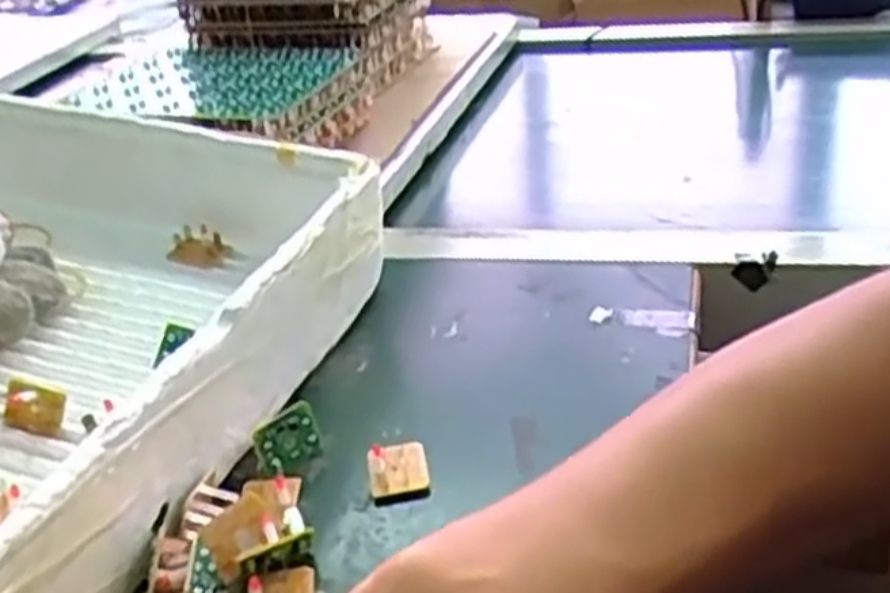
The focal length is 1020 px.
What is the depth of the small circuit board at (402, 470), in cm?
43.7
